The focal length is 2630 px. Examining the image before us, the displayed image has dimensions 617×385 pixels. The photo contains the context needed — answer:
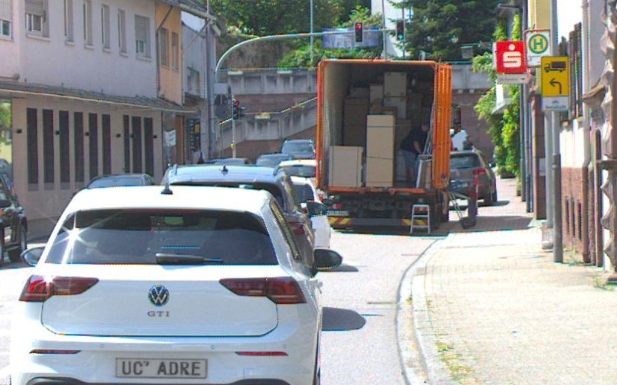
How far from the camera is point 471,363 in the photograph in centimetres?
2020

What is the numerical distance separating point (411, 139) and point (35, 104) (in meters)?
12.3

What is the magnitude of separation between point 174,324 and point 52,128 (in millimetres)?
56000

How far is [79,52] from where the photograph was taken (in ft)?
236

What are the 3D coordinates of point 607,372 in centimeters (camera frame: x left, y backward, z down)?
(-213, -1875, 128)

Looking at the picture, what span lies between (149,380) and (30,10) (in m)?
52.3

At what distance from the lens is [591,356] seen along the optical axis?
20457 millimetres

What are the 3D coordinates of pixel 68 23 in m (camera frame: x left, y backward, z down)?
(6.55, -71.51, -4.59)

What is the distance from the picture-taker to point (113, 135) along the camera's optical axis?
77046 mm

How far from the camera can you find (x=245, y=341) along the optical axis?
1416cm

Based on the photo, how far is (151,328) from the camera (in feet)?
46.5

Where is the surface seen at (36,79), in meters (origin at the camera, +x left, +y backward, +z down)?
(6.92, -66.71, -2.86)

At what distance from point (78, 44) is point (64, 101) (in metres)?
2.43

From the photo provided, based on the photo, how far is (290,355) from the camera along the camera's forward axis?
1430 centimetres

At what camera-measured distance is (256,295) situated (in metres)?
14.2

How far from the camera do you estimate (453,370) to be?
19537 millimetres
